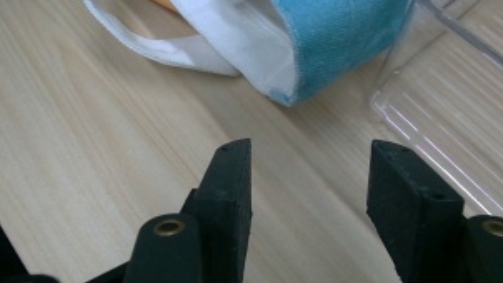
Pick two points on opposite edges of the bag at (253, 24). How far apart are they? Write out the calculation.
Physical size ≈ 13.6 cm
Edge pixels: (104, 24), (402, 24)
Apparent size = 402 − 104 = 298 px
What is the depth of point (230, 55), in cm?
16.1
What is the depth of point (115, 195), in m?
0.164
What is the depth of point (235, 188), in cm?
7.6
